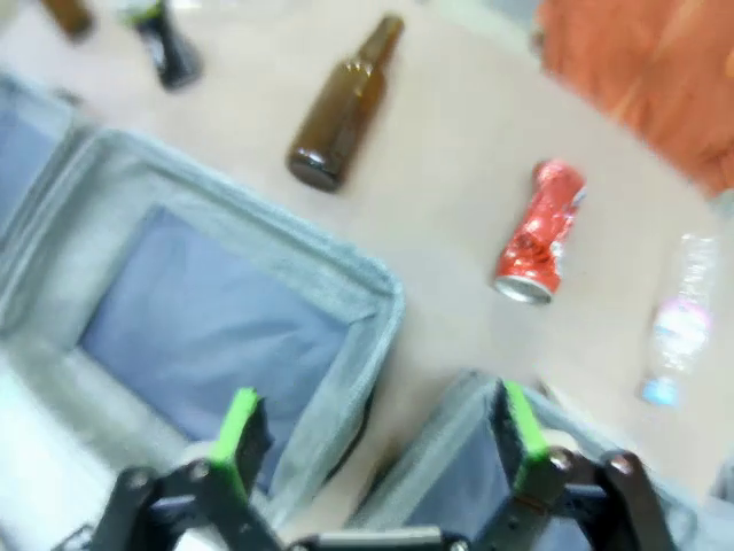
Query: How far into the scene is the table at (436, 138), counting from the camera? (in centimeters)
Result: roughly 37.5 cm
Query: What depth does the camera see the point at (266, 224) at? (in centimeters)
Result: roughly 29.6 cm
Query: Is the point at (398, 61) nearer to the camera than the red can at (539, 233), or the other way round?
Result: the red can at (539, 233)
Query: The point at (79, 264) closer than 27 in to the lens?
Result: yes
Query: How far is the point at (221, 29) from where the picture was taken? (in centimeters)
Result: roughly 39.6 cm
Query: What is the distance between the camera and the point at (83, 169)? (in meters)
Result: roughly 0.277 m
